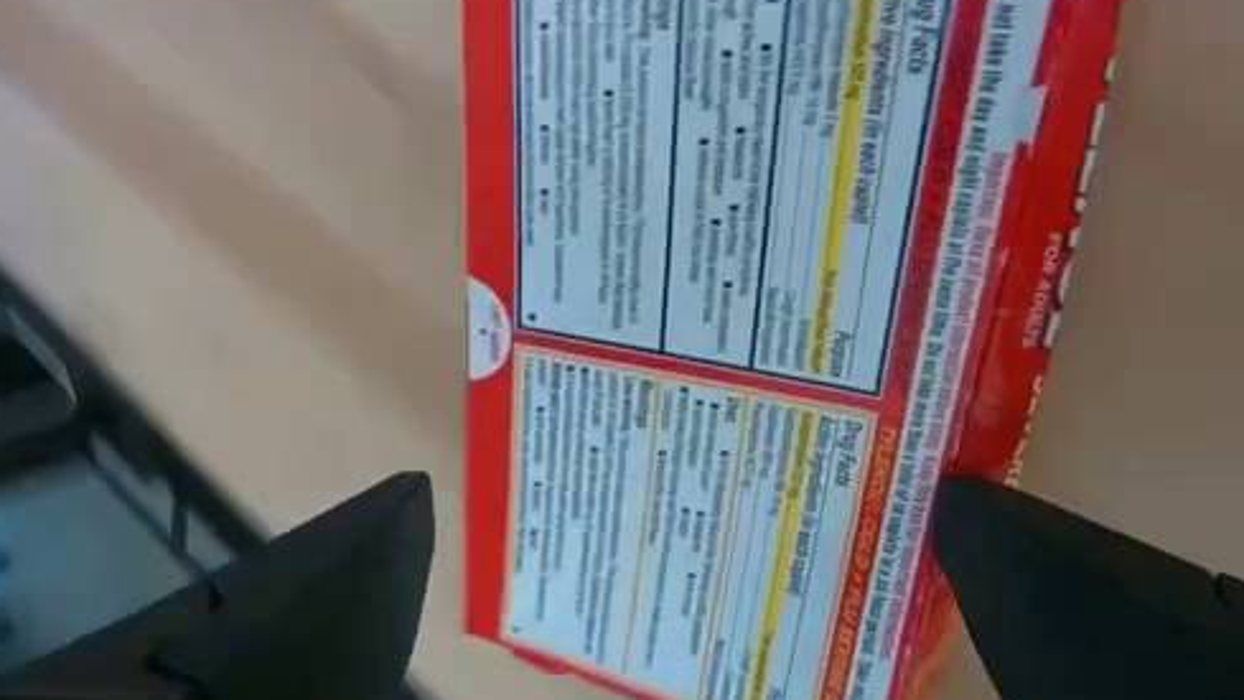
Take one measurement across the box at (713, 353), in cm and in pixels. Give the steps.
Physical size ≈ 8.2 cm
Edges: (469, 353), (1046, 353)
Apparent size = 1046 - 469 = 577 px
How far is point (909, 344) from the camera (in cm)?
10.7
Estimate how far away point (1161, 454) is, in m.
0.101
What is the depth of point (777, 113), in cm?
10.6
